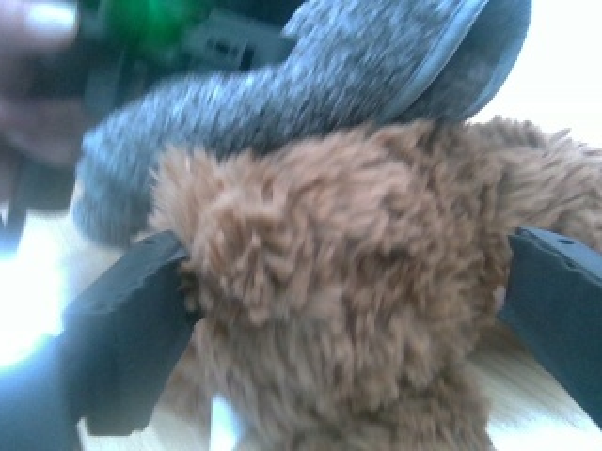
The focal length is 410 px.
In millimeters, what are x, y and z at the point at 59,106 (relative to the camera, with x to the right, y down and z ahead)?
(-100, -50, 172)

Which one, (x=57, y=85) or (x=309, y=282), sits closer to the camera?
(x=309, y=282)

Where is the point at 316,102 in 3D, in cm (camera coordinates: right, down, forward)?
(0.5, -3.8, 12.5)

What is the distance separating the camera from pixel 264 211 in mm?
80

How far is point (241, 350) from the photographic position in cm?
8.3

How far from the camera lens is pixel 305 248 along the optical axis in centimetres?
8.0

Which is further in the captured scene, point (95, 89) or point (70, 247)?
point (70, 247)

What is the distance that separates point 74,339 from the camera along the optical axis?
0.206ft

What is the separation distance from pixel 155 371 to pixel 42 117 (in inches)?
5.79

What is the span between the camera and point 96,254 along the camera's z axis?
0.315 m

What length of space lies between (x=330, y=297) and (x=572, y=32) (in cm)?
40.3

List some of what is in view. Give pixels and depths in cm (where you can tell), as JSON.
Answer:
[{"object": "bear", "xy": [350, 282]}, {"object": "sock", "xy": [313, 85], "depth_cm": 12.4}]

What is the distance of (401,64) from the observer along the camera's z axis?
120mm

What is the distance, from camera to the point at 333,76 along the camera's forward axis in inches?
4.85

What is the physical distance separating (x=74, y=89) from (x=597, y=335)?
0.620 ft

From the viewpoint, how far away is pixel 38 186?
202mm

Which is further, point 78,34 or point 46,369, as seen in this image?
point 78,34

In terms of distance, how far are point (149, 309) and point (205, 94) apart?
0.080 metres
